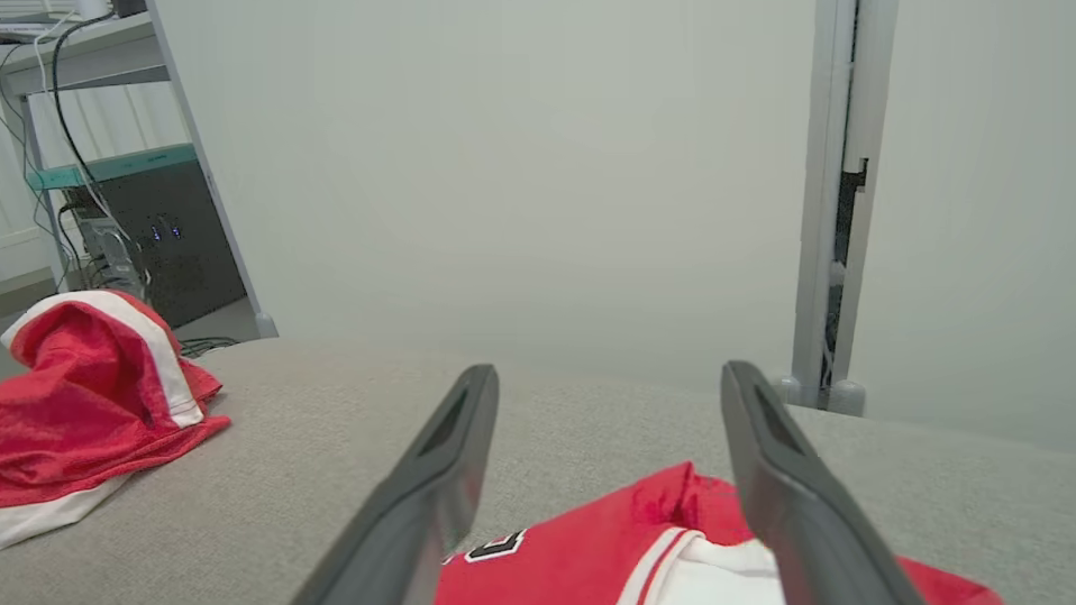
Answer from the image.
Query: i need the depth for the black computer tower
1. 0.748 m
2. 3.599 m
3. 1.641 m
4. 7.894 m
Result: 3.
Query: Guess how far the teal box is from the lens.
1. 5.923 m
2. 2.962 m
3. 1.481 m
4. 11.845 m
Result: 3.
